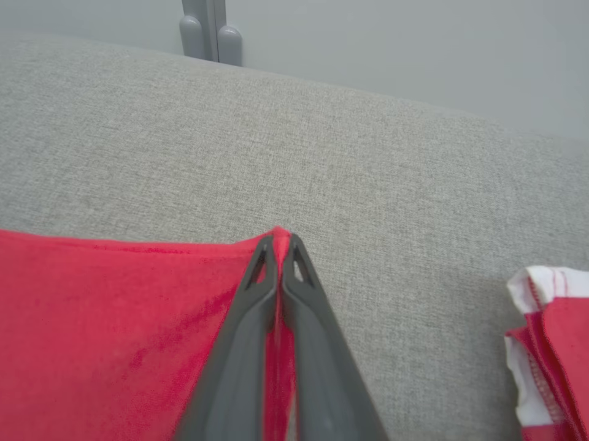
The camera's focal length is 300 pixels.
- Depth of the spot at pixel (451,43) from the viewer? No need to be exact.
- 0.45 m, roughly.
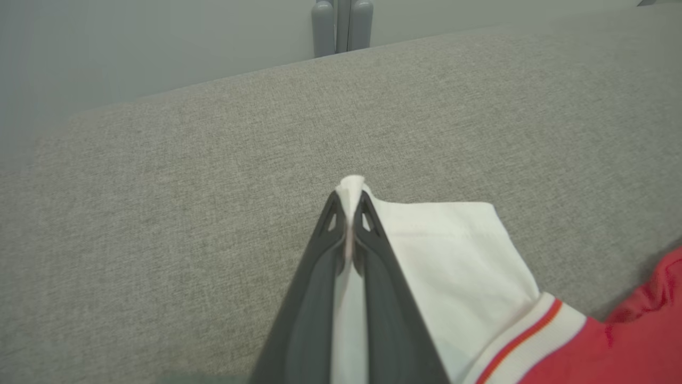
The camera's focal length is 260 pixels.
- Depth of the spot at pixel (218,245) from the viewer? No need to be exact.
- 0.13 m, roughly.
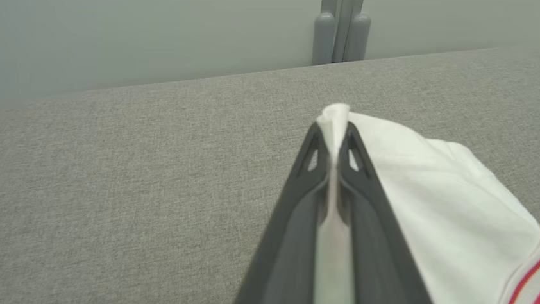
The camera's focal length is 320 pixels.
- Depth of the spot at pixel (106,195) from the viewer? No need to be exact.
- 0.23 m, roughly.
